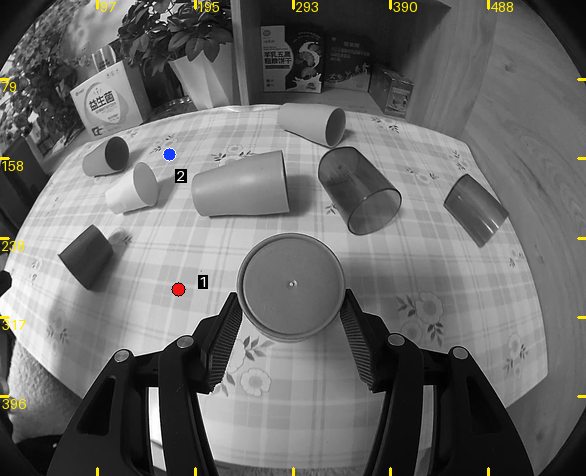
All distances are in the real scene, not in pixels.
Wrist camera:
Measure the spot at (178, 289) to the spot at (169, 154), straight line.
272 mm.
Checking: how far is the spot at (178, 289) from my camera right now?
214 mm.
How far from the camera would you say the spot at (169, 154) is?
351 mm.
